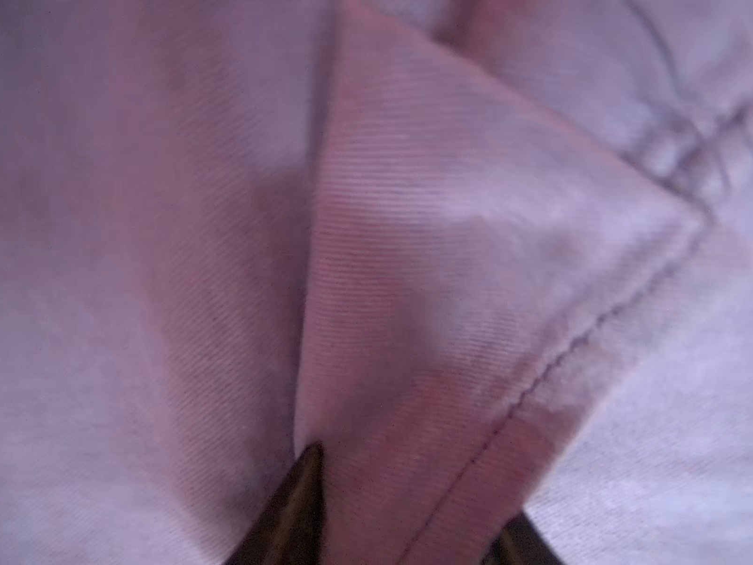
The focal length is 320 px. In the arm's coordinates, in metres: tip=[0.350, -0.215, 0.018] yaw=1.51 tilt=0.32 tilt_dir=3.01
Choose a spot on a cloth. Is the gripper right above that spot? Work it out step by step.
Cloth: pixel (358, 226)
Going straight down, the gripper lands at: (392, 459)
Offset right in the image ≈ -0.008 m
Offset up in the image ≈ 0.065 m
Image right, in the arm's axes = (cos(yaw), sin(yaw)) = (cos(1.51), sin(1.51)) = (0.061, 0.998)
Image up, in the arm's axes = (-sin(yaw), cos(yaw)) = (-0.998, 0.061)
Move = offset right · image right + offset up · image up = -0.008 · (0.061, 0.998) + 0.065 · (-0.998, 0.061) = (-0.065, -0.004) m
New position = tip + move = (0.350, -0.215) + (-0.065, -0.004) = (0.285, -0.219) m
Length of the move = √((-0.065)² + (-0.004)²) = 0.065 m
Lined up (within 0.02 m)? 0.065 ≥ 0.02, so no
